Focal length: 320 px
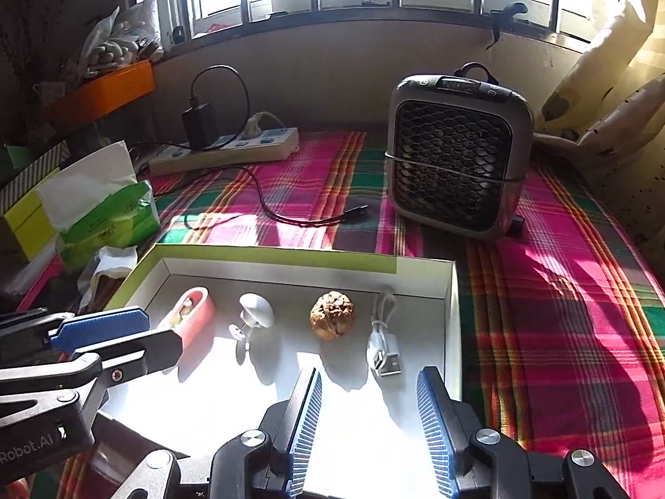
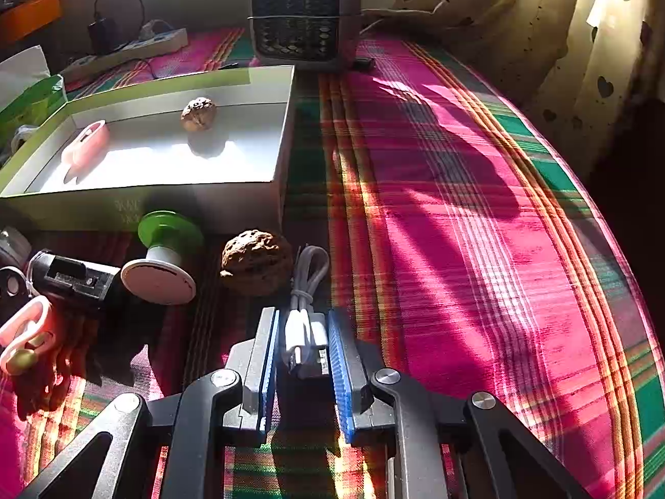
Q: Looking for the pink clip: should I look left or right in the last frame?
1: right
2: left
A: 2
